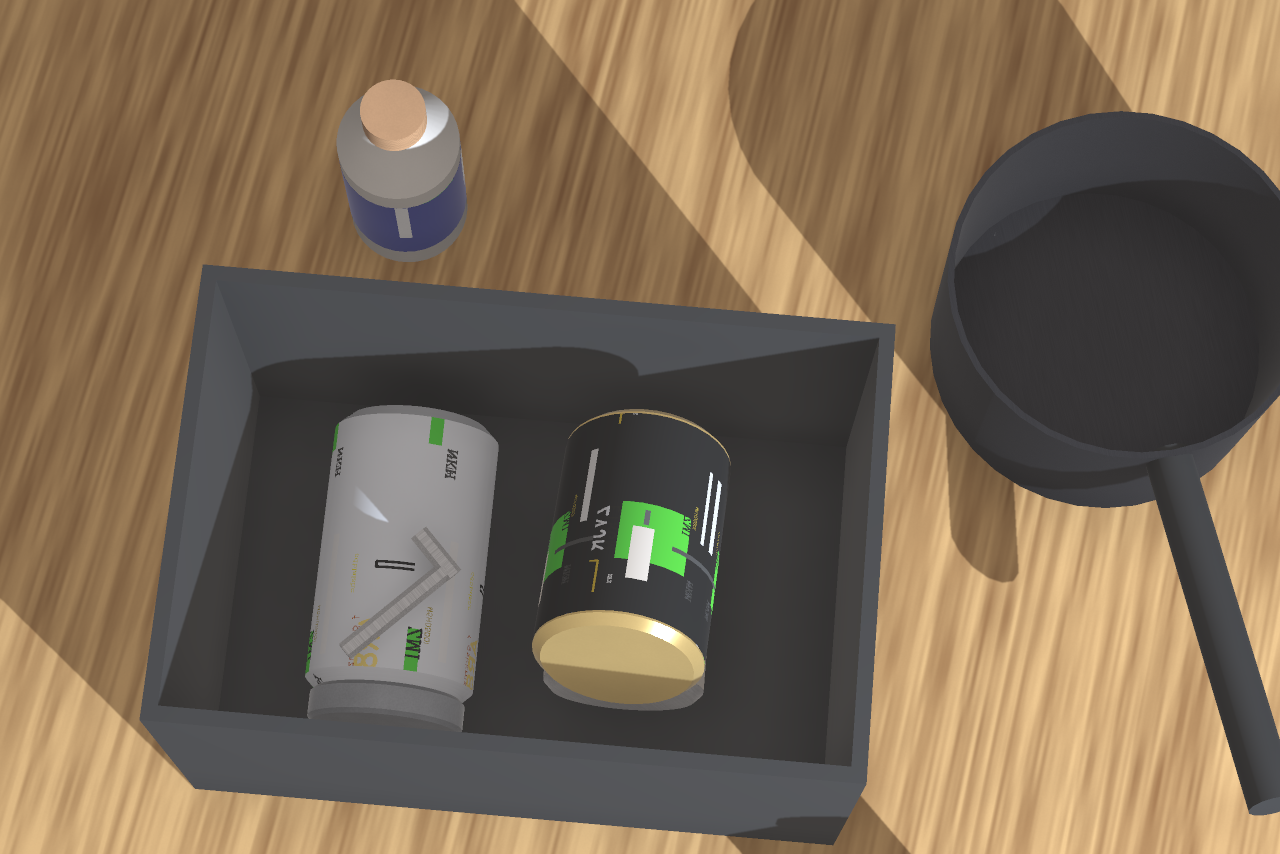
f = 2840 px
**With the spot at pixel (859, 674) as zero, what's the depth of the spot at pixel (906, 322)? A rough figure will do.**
22 centimetres.

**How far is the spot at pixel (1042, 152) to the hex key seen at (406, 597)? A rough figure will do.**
37 centimetres.

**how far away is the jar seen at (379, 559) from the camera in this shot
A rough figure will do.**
128 centimetres.

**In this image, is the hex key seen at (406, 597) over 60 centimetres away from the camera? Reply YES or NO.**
YES.

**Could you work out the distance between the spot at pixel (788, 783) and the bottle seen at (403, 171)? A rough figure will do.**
35 centimetres.

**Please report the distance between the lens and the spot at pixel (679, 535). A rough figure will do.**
121 centimetres.

